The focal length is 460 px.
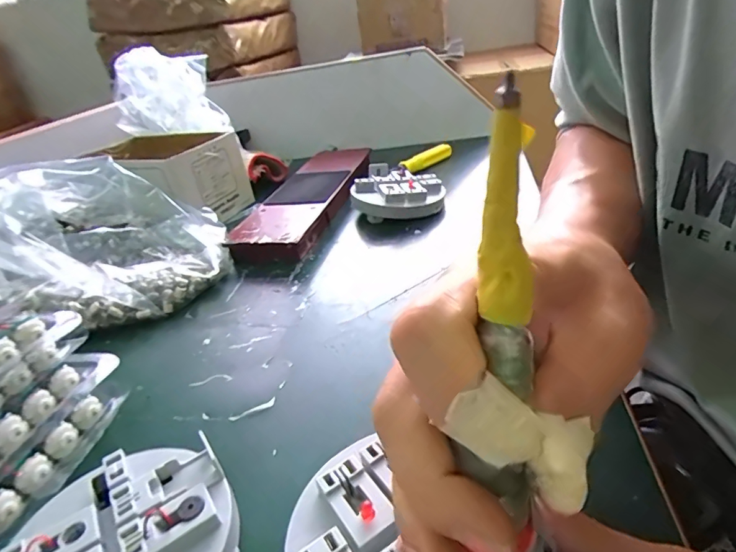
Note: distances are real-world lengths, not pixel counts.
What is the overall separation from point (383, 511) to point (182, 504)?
92 mm

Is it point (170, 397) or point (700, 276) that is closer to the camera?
point (700, 276)

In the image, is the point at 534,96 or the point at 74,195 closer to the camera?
the point at 74,195

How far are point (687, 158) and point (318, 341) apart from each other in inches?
9.53

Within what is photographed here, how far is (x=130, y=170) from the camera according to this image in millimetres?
480

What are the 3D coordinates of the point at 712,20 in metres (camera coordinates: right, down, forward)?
(0.137, -0.101, 0.182)

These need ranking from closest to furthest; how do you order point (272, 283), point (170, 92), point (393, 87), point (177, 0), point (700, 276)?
point (700, 276) → point (272, 283) → point (170, 92) → point (393, 87) → point (177, 0)

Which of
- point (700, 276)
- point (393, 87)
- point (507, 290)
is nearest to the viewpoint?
point (507, 290)

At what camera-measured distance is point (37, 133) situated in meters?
0.567

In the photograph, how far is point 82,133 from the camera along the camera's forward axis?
0.662 m

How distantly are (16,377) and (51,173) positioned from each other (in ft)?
0.859

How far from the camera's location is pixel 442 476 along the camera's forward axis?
0.424ft

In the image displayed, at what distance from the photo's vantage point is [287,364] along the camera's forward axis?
1.031 feet

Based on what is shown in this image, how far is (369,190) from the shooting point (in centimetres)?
51.7

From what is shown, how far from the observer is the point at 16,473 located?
245 mm

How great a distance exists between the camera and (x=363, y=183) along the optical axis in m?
0.514

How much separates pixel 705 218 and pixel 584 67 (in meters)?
0.139

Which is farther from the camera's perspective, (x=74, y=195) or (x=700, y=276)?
(x=74, y=195)

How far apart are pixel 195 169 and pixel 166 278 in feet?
0.540

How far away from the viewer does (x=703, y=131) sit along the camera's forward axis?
204 millimetres

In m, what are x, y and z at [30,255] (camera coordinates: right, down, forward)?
(-0.276, -0.017, 0.376)

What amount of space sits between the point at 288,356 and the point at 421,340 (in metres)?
0.214

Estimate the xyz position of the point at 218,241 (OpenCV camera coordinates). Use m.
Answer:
(-0.149, -0.034, 0.457)
